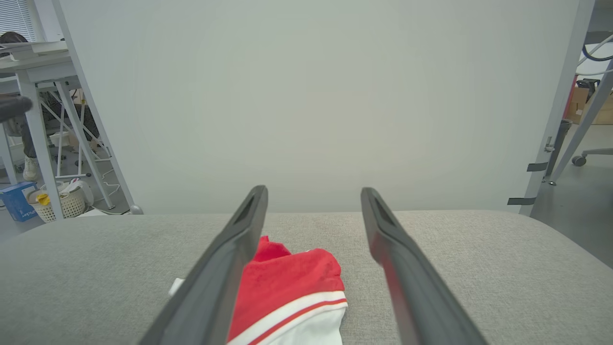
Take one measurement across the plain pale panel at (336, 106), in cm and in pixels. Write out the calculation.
Real size ≈ 109.4 cm
Edge pixels: (96, 106), (551, 106)
Size in pixels = 551 − 96 = 455 px
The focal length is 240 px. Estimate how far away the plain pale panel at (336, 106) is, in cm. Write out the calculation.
Distance = focal length × real size / size in pixels = 240 × 109.4 / 455 = 57.7 cm
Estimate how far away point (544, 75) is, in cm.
44.8
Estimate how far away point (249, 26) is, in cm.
48.7
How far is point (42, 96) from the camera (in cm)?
158.5
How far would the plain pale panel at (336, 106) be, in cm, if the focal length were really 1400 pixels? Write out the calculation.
Distance = focal length × real size / size in pixels = 1400 × 109.4 / 455 = 336.6 cm
